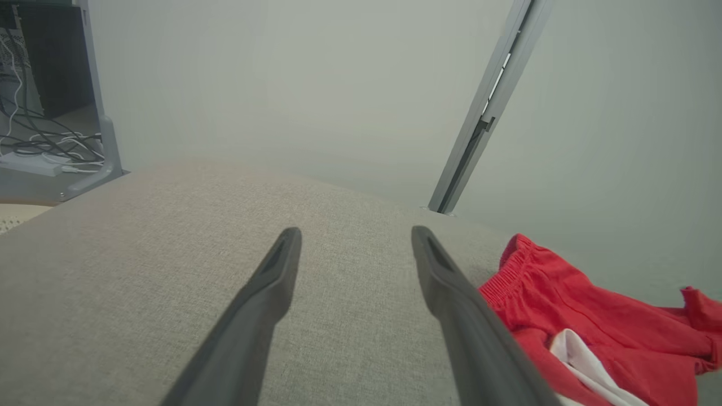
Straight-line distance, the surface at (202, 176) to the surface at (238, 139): 41.1 centimetres.
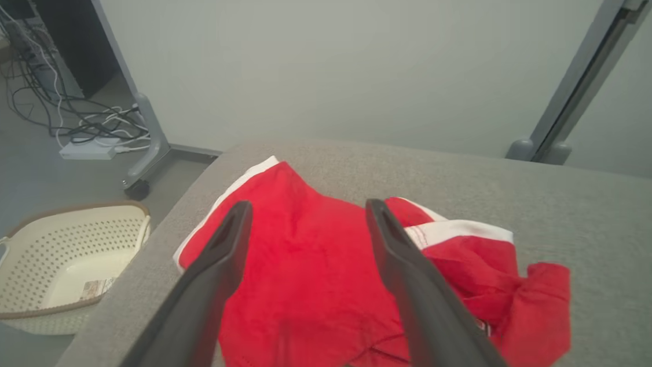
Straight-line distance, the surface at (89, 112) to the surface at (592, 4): 155.7 centimetres.
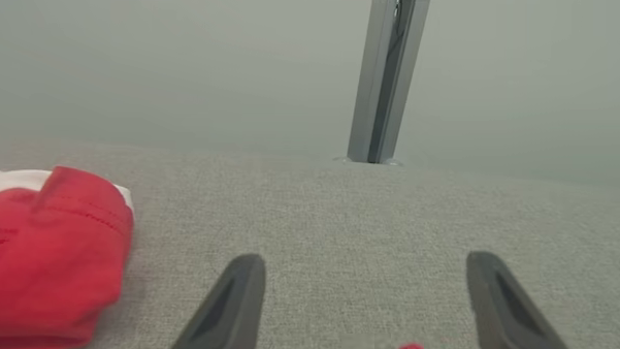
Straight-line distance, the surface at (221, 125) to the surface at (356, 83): 19.0 centimetres.
